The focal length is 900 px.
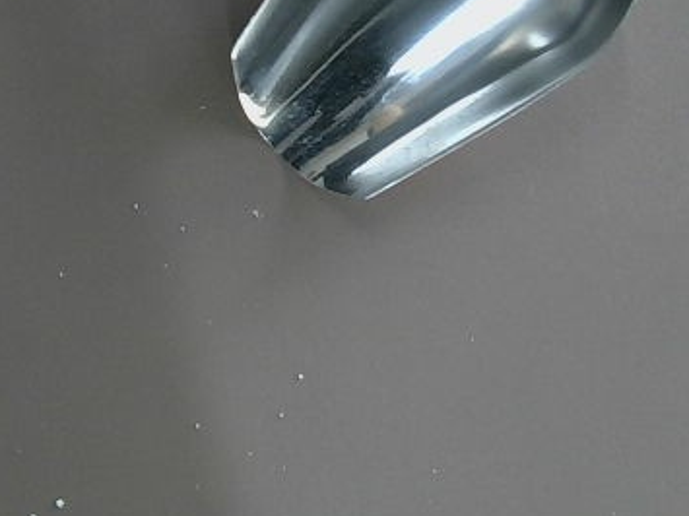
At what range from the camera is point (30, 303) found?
32.7 cm

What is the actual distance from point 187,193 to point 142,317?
0.159ft

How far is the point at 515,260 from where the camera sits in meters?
0.329

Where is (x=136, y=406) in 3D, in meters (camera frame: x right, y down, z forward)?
(-0.077, 0.055, 0.332)

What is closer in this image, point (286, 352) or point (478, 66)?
point (478, 66)

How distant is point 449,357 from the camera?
13.08 inches

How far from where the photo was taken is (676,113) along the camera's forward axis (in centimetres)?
32.4

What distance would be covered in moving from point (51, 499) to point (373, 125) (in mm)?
183

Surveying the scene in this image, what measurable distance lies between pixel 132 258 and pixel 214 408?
0.206 feet

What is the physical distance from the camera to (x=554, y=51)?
0.965ft

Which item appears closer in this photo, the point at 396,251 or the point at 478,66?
the point at 478,66

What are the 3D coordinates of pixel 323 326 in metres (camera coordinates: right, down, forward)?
(-0.008, 0.025, 0.330)

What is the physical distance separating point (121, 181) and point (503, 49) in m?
0.142

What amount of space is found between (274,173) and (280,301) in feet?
0.154

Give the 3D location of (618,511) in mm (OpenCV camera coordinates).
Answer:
(101, 94, 340)

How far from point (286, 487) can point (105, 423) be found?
71mm

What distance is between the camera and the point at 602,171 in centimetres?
32.6

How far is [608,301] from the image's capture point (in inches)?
13.03

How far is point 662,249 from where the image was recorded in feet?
1.080

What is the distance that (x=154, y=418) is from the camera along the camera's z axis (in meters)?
0.333

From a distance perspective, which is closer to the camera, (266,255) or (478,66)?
(478,66)
